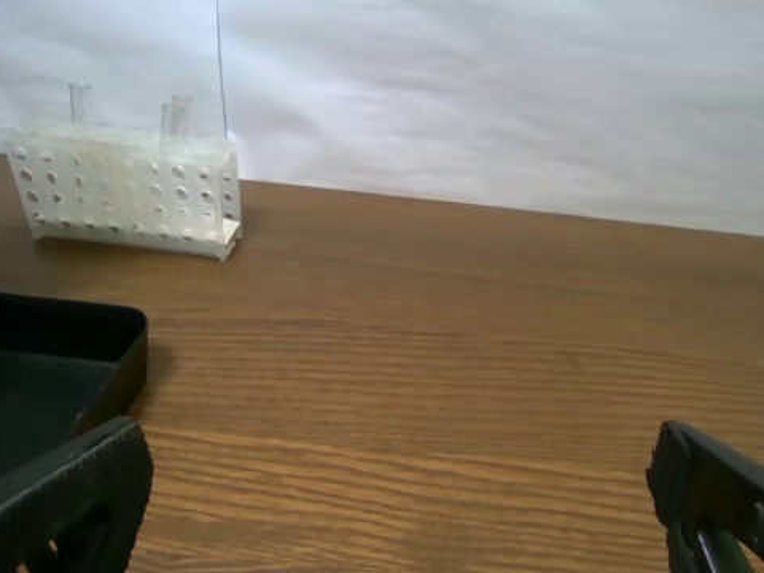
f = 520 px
the perforated white block at 120,190 span across = 4 inches
lens-to-test tube at 77,88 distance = 22 inches
the perforated white block at 120,190 longest dimension = 7 inches
